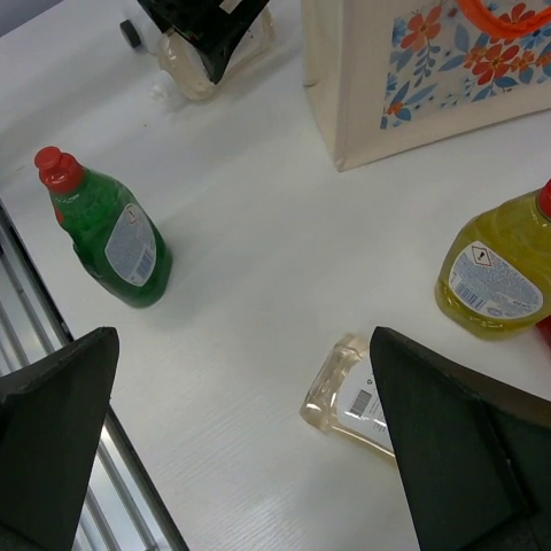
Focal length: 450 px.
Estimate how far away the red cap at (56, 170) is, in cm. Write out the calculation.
Physical size ≈ 2.9 cm
Endpoints: (43, 182), (72, 156)
Size in pixels = √((72 − 43)² + (182 − 156)²) = 39 px
Depth = focal length × physical size / size in pixels = 450 × 2.9 / 39 = 33.5 cm
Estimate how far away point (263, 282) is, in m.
0.480
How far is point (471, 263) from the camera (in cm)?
35.9
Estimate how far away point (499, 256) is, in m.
0.326
